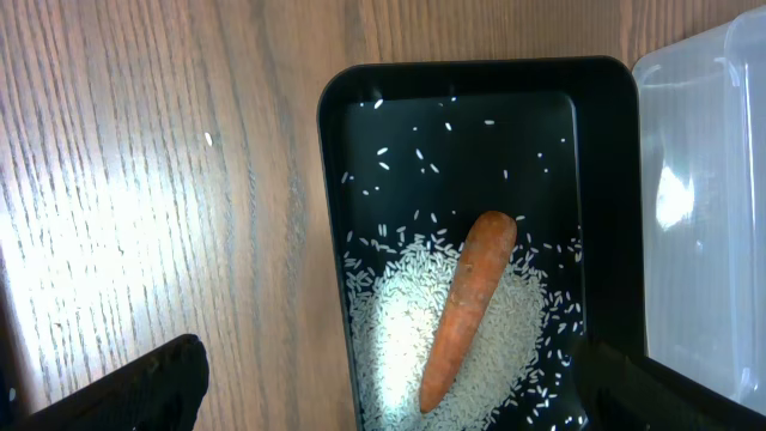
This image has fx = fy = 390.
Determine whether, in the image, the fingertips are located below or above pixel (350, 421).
above
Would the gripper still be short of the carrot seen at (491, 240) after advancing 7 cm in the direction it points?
yep
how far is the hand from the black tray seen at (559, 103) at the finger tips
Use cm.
22.6
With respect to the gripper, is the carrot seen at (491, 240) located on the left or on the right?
right
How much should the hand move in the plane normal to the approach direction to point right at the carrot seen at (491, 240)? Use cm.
6.1 right, then 3.8 down
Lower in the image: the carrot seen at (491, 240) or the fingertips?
the fingertips
